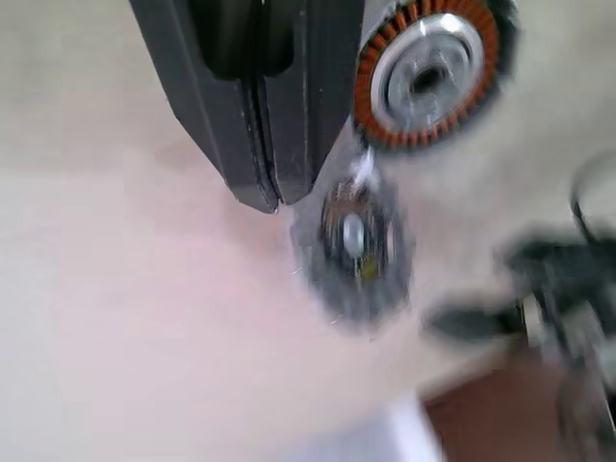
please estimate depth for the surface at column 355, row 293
16.9 cm
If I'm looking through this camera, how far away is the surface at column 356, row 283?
17.7 cm
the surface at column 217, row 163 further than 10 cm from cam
Nope
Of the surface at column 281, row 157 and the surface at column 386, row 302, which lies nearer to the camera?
The surface at column 281, row 157
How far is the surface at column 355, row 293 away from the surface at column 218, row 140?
11.6 cm
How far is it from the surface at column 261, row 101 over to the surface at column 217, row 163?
1.6 cm
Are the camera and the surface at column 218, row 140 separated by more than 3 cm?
Yep
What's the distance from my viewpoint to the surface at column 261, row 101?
6.4 cm
